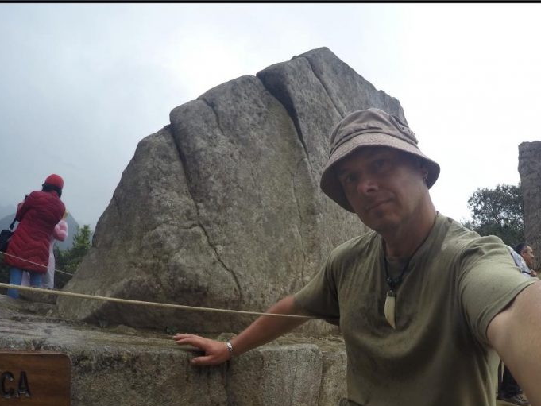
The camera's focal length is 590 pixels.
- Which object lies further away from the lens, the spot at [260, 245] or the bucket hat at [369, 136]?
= spot at [260, 245]
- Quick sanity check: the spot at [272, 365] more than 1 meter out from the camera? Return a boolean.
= True
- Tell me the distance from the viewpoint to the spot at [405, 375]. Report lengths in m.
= 1.45
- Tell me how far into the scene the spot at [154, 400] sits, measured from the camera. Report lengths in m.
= 1.71
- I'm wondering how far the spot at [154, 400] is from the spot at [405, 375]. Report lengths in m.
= 0.75
